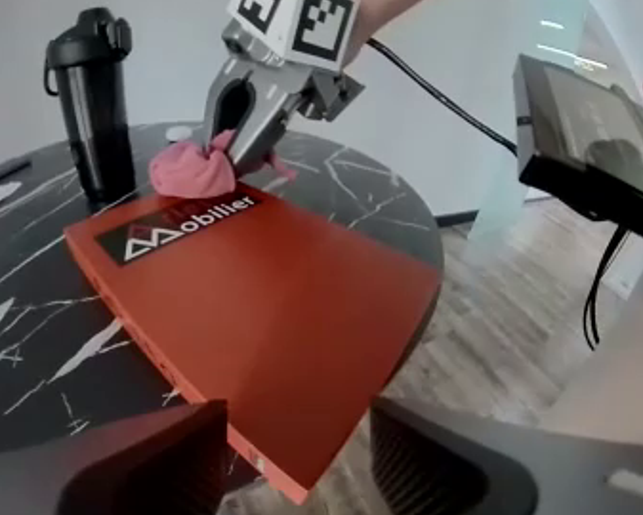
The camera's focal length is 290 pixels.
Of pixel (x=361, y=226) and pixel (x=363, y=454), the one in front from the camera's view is pixel (x=361, y=226).
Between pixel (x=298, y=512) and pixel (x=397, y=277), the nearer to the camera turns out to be pixel (x=397, y=277).
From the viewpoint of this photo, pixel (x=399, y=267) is 207 millimetres away.
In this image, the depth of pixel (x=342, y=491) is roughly 633 millimetres.
